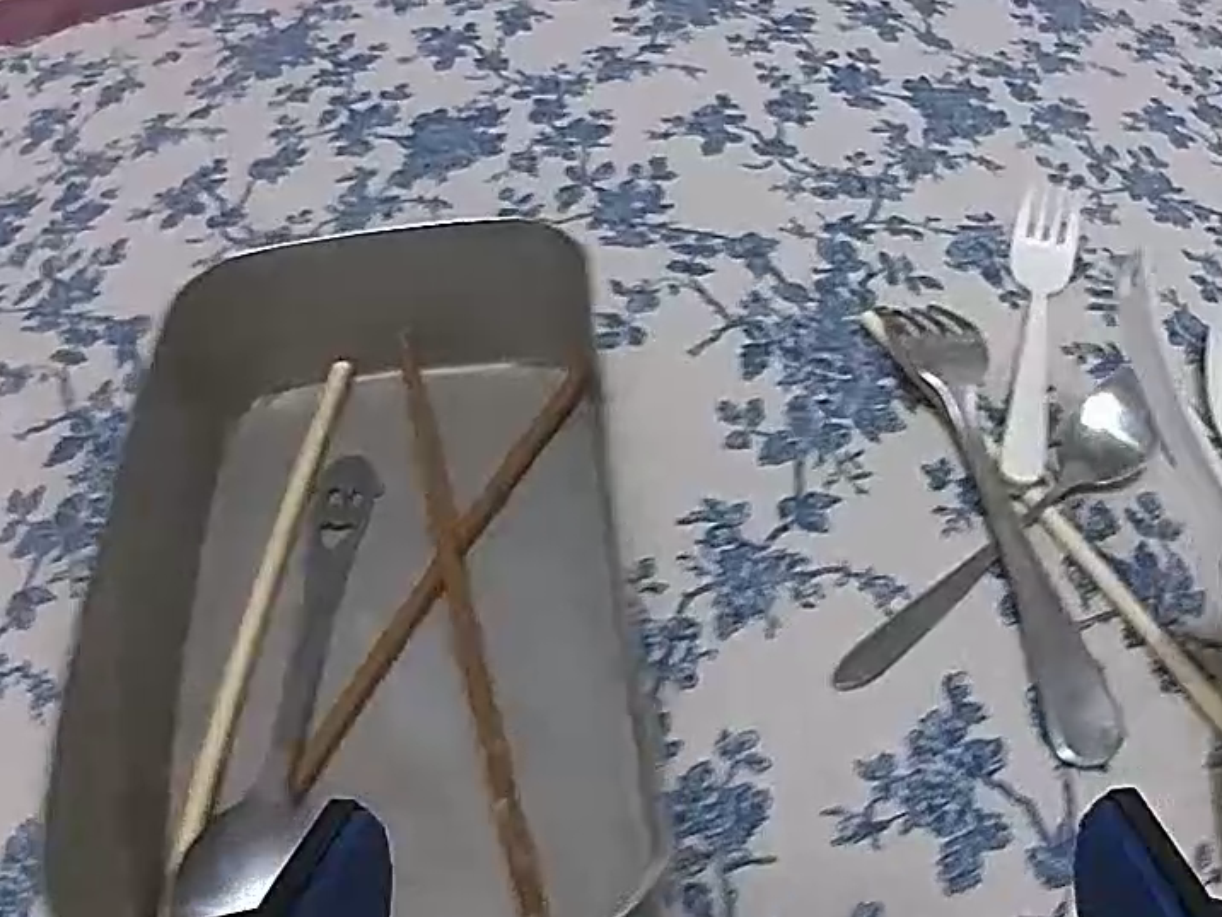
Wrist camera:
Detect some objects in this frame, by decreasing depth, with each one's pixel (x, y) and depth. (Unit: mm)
- white plastic fork: [1045, 236], 390 mm
- metal fork: [939, 350], 326 mm
- metal spoon: [1108, 439], 306 mm

